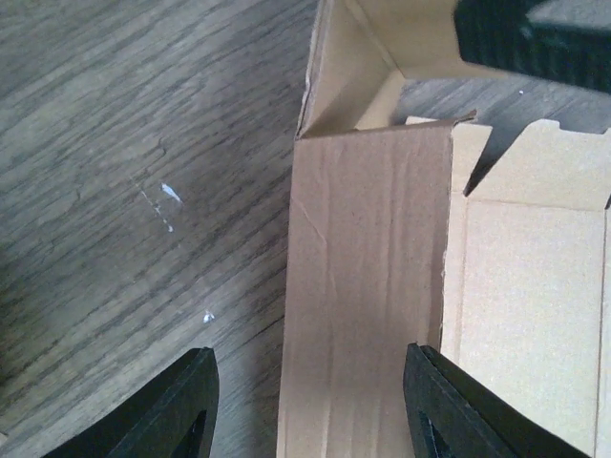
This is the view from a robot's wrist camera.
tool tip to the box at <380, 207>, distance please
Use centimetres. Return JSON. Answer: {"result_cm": 4.6}
